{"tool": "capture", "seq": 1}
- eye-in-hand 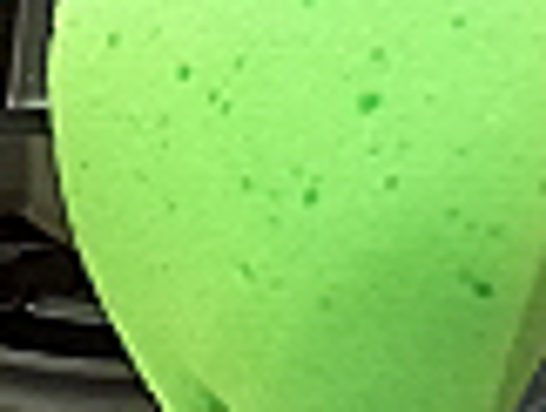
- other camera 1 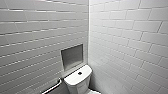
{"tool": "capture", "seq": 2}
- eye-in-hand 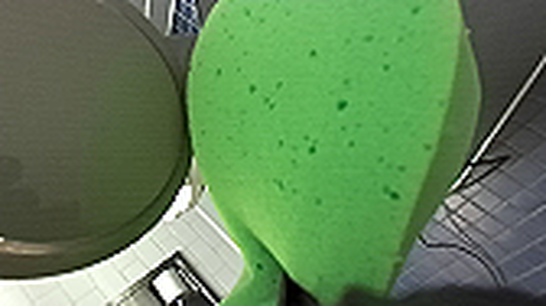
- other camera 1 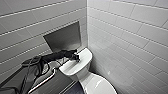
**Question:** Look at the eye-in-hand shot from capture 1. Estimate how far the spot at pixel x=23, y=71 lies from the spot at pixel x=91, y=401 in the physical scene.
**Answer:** 26.5 cm

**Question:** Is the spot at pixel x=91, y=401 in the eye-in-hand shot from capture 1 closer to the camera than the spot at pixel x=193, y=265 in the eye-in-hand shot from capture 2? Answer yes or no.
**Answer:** yes

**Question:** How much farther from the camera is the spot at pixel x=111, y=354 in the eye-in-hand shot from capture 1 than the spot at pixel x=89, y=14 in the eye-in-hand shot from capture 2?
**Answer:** 27.2 cm

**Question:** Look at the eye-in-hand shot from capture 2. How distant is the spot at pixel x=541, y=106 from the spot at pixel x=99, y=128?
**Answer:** 73.1 cm

